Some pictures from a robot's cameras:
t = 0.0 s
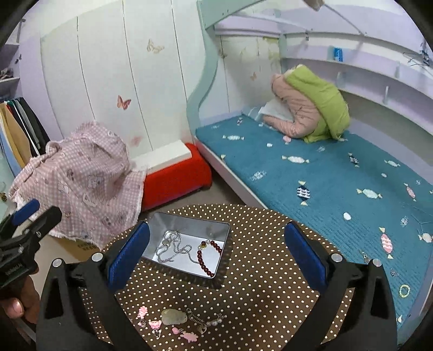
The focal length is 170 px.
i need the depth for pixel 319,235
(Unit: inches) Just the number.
10

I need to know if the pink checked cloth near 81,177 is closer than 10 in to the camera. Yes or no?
no

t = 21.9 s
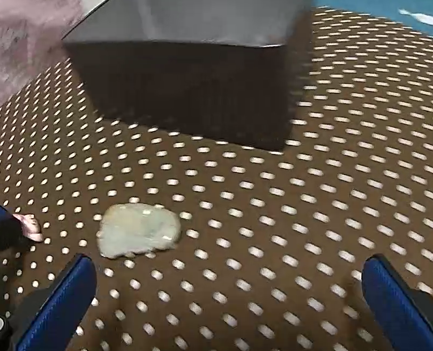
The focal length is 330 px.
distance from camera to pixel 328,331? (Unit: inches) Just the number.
5

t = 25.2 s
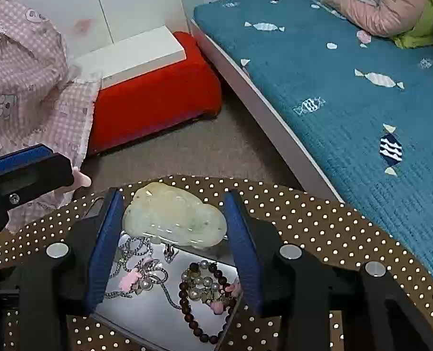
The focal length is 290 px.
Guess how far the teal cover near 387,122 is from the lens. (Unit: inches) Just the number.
27

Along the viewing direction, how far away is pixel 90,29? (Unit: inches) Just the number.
45

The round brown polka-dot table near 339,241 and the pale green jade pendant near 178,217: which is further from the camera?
round brown polka-dot table

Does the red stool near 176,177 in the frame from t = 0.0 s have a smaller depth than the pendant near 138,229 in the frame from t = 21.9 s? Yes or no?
no

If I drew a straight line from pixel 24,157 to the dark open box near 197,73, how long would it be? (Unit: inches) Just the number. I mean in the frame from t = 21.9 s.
6

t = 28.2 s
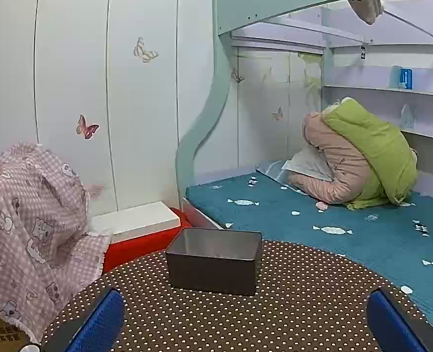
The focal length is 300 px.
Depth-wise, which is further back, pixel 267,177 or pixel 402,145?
pixel 267,177

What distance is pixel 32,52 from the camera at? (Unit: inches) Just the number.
50

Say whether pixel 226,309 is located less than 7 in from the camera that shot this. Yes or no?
no

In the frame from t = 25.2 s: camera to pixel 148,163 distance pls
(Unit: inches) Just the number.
50

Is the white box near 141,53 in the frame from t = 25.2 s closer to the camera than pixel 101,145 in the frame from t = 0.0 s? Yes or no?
no

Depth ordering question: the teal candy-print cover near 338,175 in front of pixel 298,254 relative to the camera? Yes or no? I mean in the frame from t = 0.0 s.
no

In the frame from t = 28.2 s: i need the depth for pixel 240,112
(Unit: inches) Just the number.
74

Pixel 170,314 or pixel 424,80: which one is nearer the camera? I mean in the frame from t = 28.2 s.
pixel 170,314

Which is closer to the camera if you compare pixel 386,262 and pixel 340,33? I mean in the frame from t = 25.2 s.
pixel 386,262

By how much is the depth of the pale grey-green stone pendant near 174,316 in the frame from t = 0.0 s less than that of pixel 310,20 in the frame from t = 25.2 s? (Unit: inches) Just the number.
34

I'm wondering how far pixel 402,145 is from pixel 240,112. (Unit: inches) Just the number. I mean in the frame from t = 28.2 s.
39

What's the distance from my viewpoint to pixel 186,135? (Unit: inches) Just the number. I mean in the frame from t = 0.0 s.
59

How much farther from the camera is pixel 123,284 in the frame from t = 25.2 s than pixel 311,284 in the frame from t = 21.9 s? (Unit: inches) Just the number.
5

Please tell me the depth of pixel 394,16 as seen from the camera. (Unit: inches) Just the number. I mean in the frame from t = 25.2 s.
32

